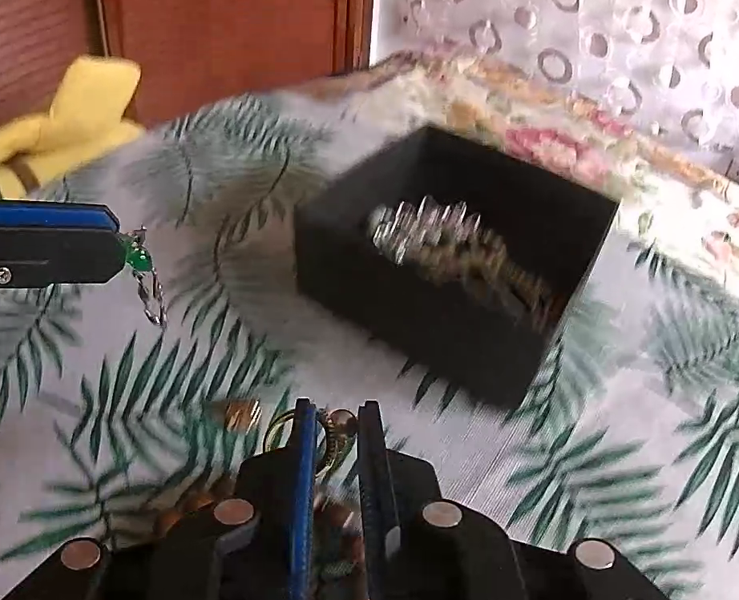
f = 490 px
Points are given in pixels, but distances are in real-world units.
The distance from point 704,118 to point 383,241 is 1.955 m.
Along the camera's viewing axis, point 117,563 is 0.067 m out.
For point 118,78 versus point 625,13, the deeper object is point 625,13.
